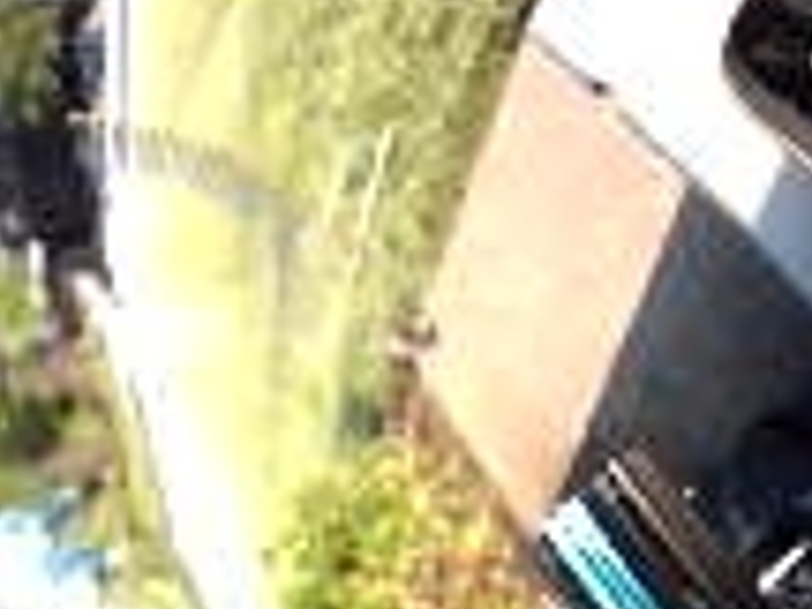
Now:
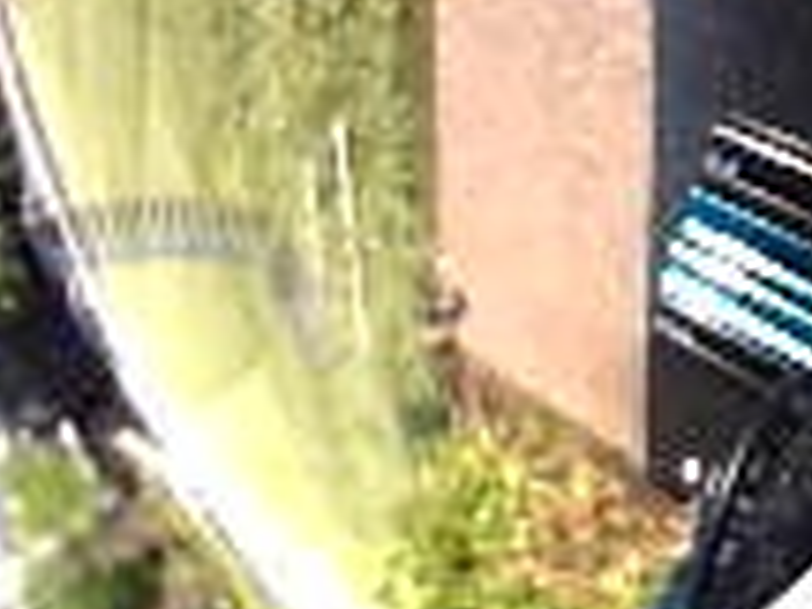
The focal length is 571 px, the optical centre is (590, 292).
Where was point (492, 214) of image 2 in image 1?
[489, 277]
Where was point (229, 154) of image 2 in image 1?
[283, 97]
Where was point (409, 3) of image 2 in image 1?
[487, 65]
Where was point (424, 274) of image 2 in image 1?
[411, 294]
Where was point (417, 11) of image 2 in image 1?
[491, 75]
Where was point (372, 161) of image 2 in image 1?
[403, 180]
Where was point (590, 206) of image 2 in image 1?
[575, 312]
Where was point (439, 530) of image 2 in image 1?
[335, 527]
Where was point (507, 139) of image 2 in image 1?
[525, 222]
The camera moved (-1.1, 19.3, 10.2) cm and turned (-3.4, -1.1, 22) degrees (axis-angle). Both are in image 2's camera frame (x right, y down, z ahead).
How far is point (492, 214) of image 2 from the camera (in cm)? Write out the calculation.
Same point in image 1: (489, 277)
Lens distortion: small
Corrected for the turn = (489, 277) rotated by (3.4, 1.1, -22) degrees = (495, 281)
Disparity in y = 281 - 214 = 67 px
Pixels from centre = 281 - 292 = -11 px
Depth = (focal length × move down - pixels from centre × move ahead) / disparity = (571 × 19.3 - (-11) × 10.2) / 67 = (11020.3 - (-112.2)) / 67 = 11132.5 / 67 = 166.2 cm
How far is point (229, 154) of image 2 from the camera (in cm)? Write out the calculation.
Same point in image 1: (283, 97)
Lens distortion: too large to triangulate
Depth by eye ≈ 261.9 cm
